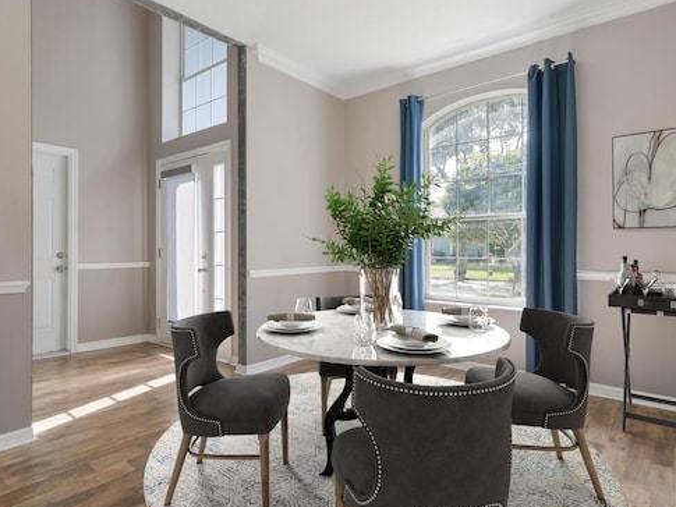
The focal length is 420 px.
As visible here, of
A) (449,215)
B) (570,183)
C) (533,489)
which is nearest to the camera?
(533,489)

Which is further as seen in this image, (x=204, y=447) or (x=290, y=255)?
(x=290, y=255)

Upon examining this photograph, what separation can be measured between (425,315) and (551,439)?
1.08 meters

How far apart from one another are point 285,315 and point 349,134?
327 cm

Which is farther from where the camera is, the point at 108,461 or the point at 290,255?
the point at 290,255

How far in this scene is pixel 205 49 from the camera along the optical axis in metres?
4.72

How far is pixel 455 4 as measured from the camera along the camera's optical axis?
323 centimetres

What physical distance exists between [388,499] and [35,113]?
504 centimetres

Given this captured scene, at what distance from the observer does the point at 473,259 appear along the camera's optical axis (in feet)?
13.6

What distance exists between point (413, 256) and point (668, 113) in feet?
7.34

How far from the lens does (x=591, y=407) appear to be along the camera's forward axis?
3.19 metres

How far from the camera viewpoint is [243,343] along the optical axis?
12.9ft

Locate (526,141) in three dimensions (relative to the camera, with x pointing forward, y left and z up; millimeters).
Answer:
(3751, -1646, 987)

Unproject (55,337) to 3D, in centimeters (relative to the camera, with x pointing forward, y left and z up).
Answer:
(455, 312, -93)

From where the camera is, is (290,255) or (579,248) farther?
(290,255)

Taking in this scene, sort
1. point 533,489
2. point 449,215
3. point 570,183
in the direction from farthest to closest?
point 449,215
point 570,183
point 533,489

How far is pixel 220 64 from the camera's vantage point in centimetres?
452

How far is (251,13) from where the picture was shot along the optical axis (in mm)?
3350

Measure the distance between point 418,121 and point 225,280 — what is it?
2.56 meters

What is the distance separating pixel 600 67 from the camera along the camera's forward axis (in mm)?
3361

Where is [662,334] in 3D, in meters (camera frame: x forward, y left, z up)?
(3.14, -2.33, -0.58)

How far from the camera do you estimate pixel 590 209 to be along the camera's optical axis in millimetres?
3404

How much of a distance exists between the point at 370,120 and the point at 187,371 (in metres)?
3.68
